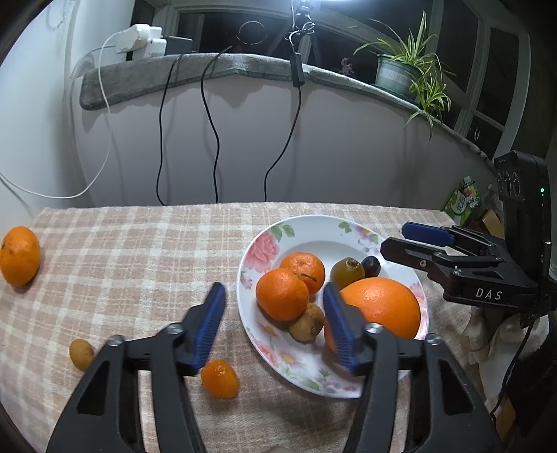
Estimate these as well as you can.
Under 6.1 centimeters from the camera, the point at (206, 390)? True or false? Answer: false
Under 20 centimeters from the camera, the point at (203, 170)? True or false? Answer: false
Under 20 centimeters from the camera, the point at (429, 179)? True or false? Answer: false
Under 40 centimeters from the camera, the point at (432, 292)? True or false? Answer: true
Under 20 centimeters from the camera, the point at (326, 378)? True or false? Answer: true
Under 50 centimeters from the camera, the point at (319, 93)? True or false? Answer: true
